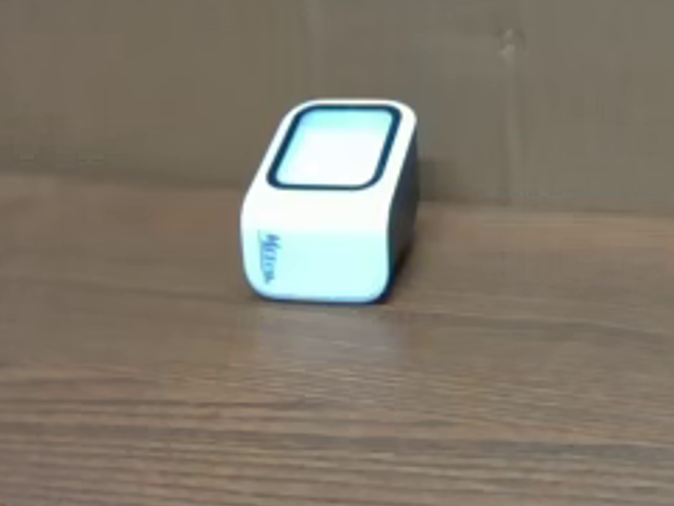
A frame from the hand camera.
(1) Is point (387, 197) nearer the camera than point (580, 174) is?
Solution: yes
(2) Is point (325, 180) nearer the camera than point (557, 457) is?
Solution: no
(3) How much distance separates the camera from point (339, 339)?
Solution: 508mm
(4) i need the depth for point (440, 275)
Solution: 564mm
(5) Next, the distance between point (429, 261) and point (387, 197).
Solution: 75mm
